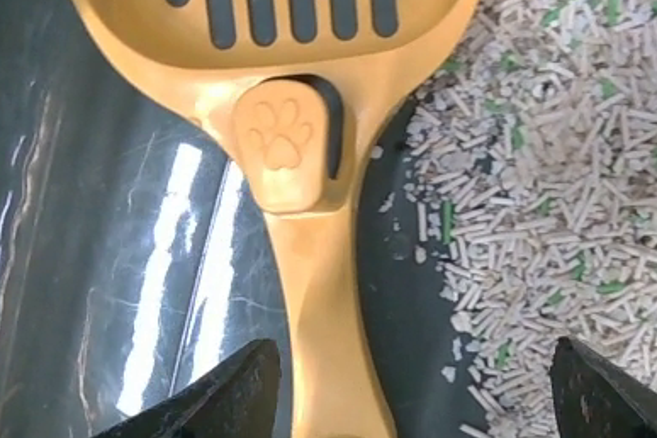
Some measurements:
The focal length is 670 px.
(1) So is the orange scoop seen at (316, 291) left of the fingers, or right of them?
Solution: left
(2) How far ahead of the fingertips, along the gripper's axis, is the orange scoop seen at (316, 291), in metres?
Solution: 0.022 metres
